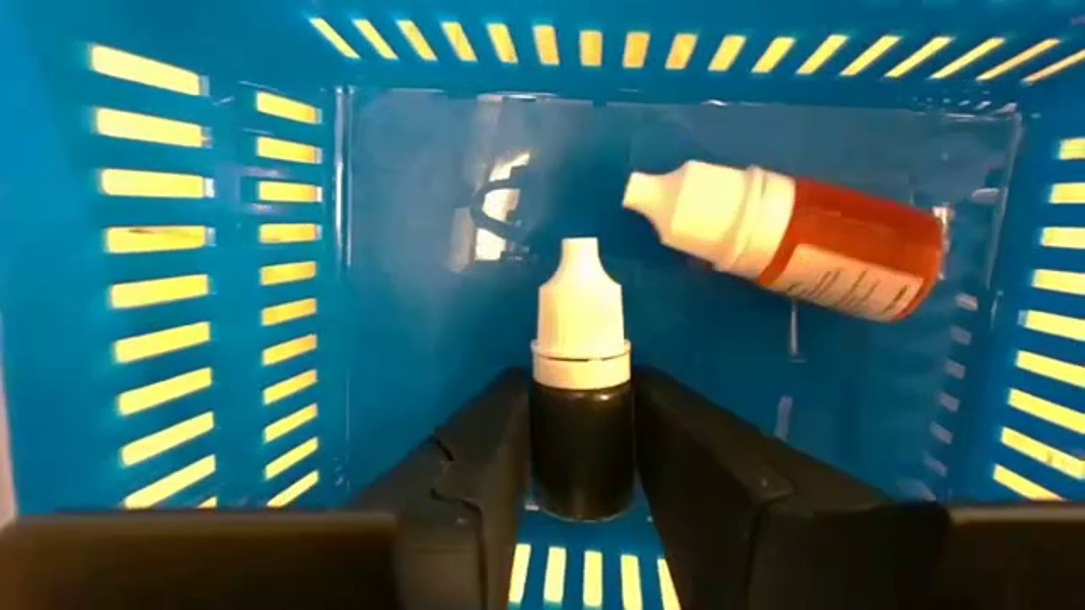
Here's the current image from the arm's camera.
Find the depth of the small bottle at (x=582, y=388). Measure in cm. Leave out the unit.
9.4

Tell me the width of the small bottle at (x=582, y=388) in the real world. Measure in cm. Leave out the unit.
1.7

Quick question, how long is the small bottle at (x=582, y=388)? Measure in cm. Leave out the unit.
4.9

